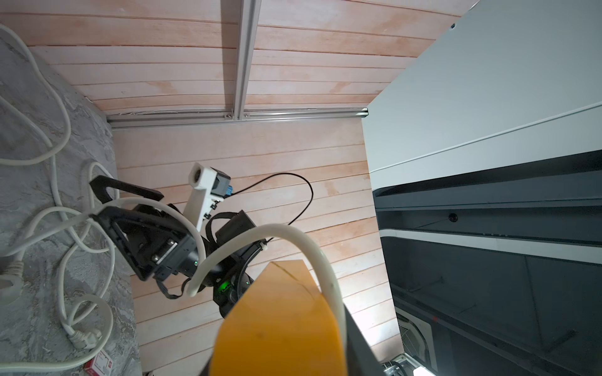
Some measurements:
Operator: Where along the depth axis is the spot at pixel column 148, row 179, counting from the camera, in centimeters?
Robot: approximately 66.6 centimeters
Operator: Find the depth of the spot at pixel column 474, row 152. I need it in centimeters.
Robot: approximately 147.0 centimeters
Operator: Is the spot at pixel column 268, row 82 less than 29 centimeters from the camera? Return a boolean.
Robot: false
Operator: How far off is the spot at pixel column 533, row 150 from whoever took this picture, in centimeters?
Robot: approximately 121.8 centimeters
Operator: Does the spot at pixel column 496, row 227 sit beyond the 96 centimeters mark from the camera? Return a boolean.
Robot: true
